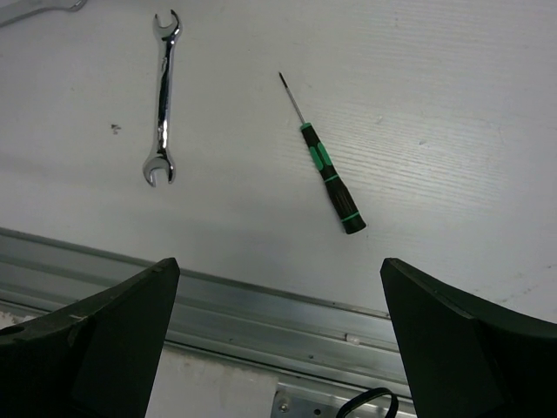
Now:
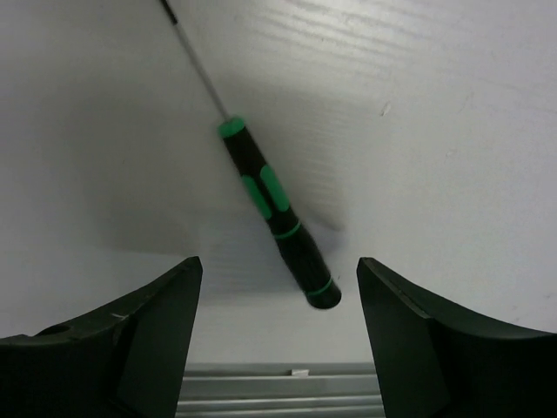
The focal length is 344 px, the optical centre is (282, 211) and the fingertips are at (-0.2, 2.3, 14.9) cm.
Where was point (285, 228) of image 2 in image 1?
[330, 175]
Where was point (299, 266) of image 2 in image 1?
[337, 198]
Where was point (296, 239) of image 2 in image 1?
[335, 181]
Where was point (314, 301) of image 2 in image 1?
[348, 225]
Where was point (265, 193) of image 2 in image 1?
[320, 155]
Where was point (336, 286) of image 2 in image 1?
[361, 218]
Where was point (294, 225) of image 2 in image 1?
[334, 174]
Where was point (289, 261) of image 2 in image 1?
[332, 197]
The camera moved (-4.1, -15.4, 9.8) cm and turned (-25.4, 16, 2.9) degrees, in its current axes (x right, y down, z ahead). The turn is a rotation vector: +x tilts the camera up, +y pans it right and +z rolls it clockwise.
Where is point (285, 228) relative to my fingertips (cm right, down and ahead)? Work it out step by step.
Match in image 1: (330, 175)
Lens distortion: small
Corrected for the turn = (330, 175) rotated by (25.4, -16, -2.9) degrees = (225, 0)
Disparity in y = 0 - 228 = -228 px
Pixels from centre = 0 - 211 = -211 px
Depth = (focal length × move down - pixels from centre × move ahead) / disparity = (344 × (-15.4) - (-211) × 9.8) / (-228) = (-5297.6 - (-2067.8)) / (-228) = -3229.8 / (-228) = 14.2 cm
Right of the camera = (x - centre x) × depth / focal length = (285 - 282) × 14.2 / 344 = 0.1 cm
Down from the camera = (y - centre y) × depth / focal length = (228 - 211) × 14.2 / 344 = 0.7 cm
From the fingertips = (right, down, depth) - fingertips = (0.1, 0.7, 14.2) - (-0.2, 2.3, 14.9) = (0.3, -1.6, -0.7) cm
Would the fingertips close on that exact spot? maybe
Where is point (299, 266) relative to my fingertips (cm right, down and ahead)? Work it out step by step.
Match in image 1: (337, 198)
Lens distortion: small
Corrected for the turn = (337, 198) rotated by (25.4, -16, -2.9) degrees = (234, 30)
Disparity in y = 30 - 266 = -236 px
Pixels from centre = 30 - 211 = -181 px
Depth = (focal length × move down - pixels from centre × move ahead) / disparity = (344 × (-15.4) - (-181) × 9.8) / (-236) = (-5297.6 - (-1773.8)) / (-236) = -3523.8 / (-236) = 14.9 cm
Right of the camera = (x - centre x) × depth / focal length = (299 - 282) × 14.9 / 344 = 0.7 cm
Down from the camera = (y - centre y) × depth / focal length = (266 - 211) × 14.9 / 344 = 2.4 cm
From the fingertips = (right, down, depth) - fingertips = (0.7, 2.4, 14.9) - (-0.2, 2.3, 14.9) = (0.9, 0.1, 0.0) cm
Would the fingertips close on that exact spot? yes
